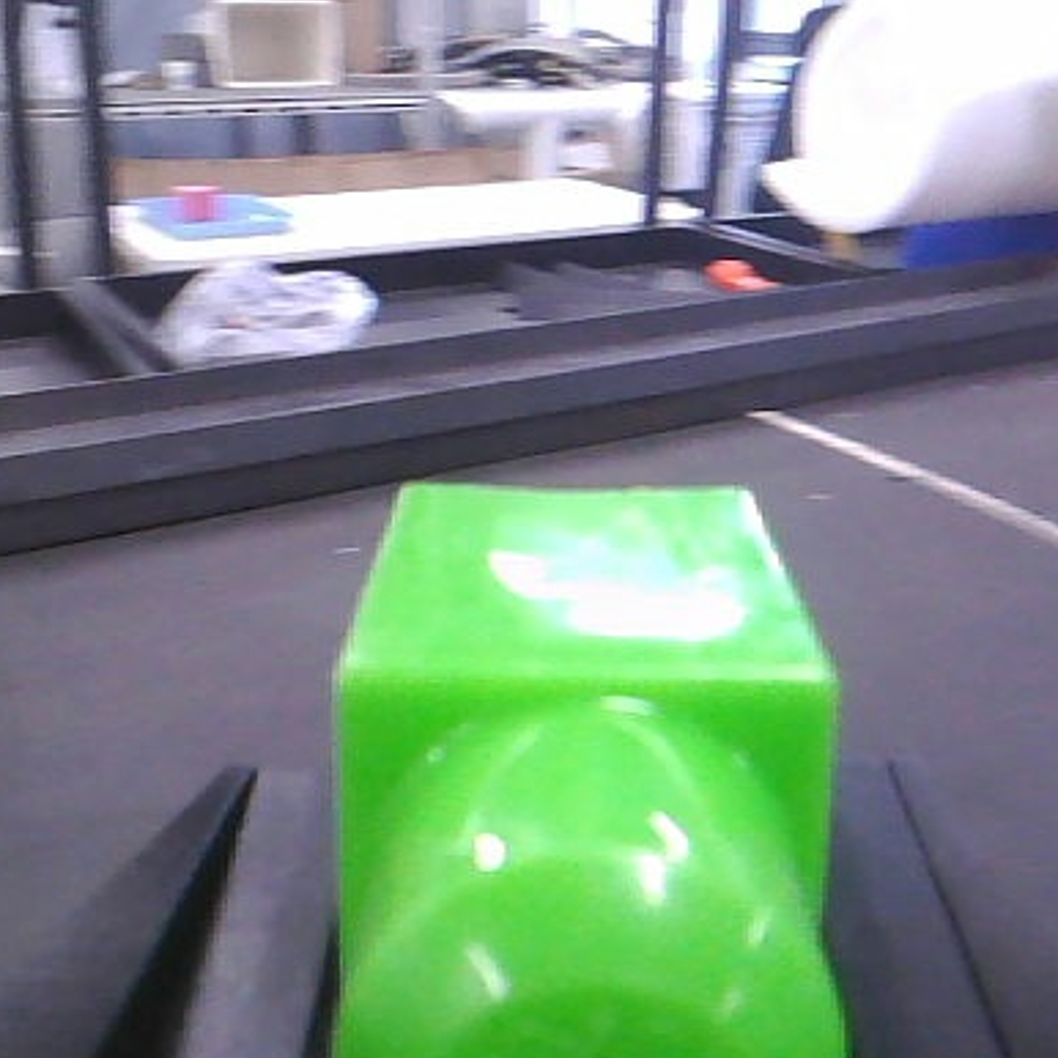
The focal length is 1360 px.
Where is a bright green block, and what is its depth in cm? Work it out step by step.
Position in the image: (587, 705)
Opposite edges: (341, 834), (826, 834)
Span in pixels = 826 - 341 = 485 px
True span ≈ 3.5 cm
Distance = focal length · true span / span in pixels = 1360 · 3.5 / 485 = 9.8 cm
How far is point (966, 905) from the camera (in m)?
0.103
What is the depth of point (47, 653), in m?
0.854
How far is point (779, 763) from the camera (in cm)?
9.9
